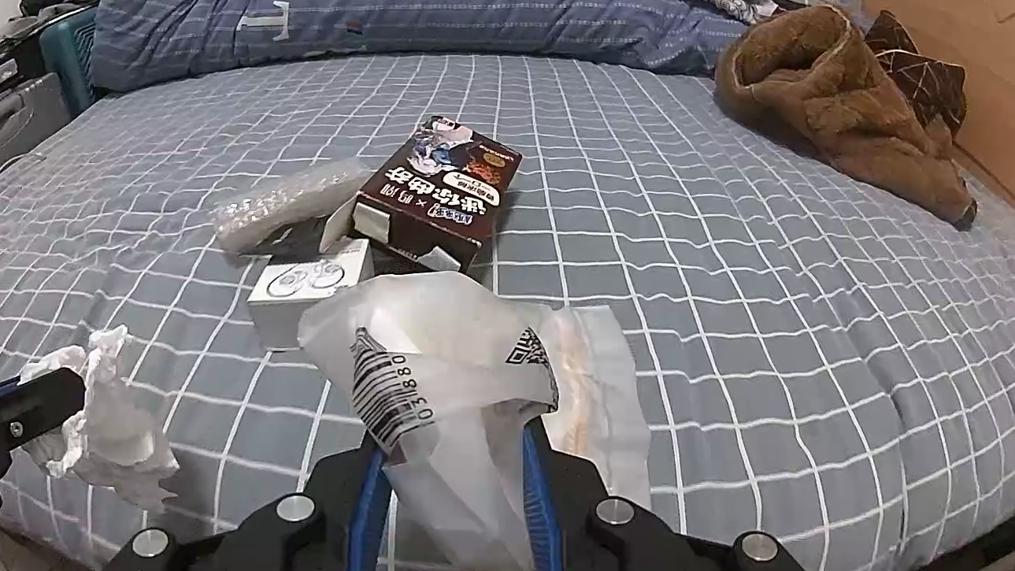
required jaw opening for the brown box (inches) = 4
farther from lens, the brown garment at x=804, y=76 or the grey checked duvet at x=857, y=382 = brown garment
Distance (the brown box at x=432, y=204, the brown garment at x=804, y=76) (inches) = 24
